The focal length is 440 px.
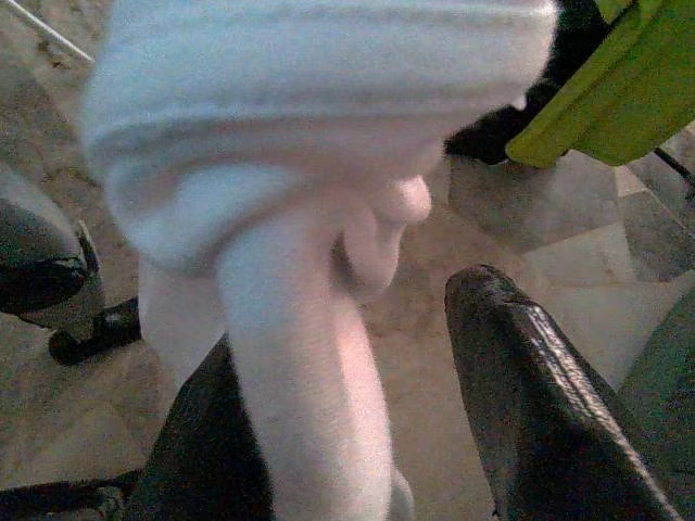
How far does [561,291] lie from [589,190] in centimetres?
27.1

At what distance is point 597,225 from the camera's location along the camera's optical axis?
0.951m

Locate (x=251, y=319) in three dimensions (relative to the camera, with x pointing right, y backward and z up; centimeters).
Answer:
(-1.2, -5.7, -0.8)

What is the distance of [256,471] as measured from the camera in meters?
0.061

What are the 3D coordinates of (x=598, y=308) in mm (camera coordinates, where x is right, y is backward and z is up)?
(514, -878, -106)

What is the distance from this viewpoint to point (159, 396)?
0.684 metres

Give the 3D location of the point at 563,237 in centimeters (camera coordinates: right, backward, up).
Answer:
(46.7, -92.9, 4.2)

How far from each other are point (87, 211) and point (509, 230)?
827 millimetres

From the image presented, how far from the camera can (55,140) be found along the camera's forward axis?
82.9cm

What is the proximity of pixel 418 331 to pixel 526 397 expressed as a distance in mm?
769

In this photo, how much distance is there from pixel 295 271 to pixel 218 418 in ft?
0.081

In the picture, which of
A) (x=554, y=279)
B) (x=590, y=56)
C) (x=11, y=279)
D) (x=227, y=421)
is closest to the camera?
(x=227, y=421)

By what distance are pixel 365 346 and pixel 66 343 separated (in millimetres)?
767

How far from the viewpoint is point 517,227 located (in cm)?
92.6

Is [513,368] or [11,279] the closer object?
[513,368]

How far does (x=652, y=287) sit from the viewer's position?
908 millimetres

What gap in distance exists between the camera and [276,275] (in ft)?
0.190

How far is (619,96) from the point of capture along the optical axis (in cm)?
69.8

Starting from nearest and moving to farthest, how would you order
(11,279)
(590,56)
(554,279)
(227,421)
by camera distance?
(227,421)
(11,279)
(590,56)
(554,279)

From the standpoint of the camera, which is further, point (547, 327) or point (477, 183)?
point (477, 183)

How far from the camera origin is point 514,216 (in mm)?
936

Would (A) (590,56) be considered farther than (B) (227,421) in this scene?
Yes

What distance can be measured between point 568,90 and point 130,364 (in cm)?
82.6
